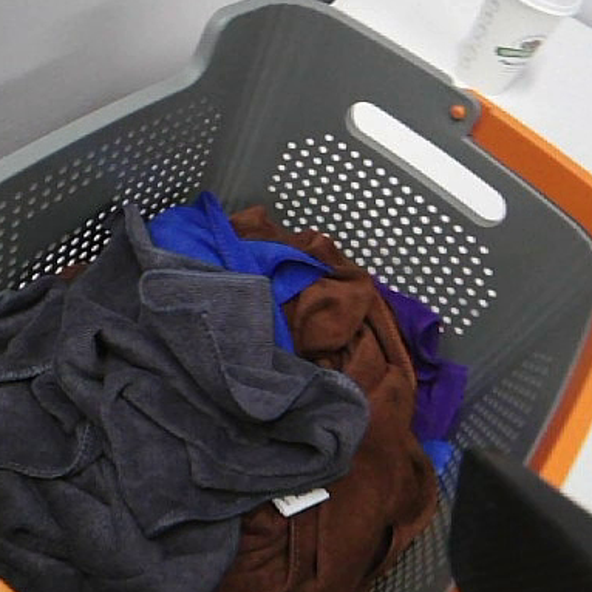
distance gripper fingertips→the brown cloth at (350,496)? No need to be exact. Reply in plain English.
Distance from the fingertips to the brown cloth at (350,496): 28 centimeters.
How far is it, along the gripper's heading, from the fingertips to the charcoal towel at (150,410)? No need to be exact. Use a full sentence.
Measured along the approach axis, the fingertips are short of the charcoal towel at (150,410) by 23 centimeters.
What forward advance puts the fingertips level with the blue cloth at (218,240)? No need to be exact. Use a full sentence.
The approach-axis offset between the TCP and the blue cloth at (218,240) is 36 centimeters.
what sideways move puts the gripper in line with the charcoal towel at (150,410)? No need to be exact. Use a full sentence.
The left-right offset of the charcoal towel at (150,410) with respect to the end effector is 3 centimeters left.
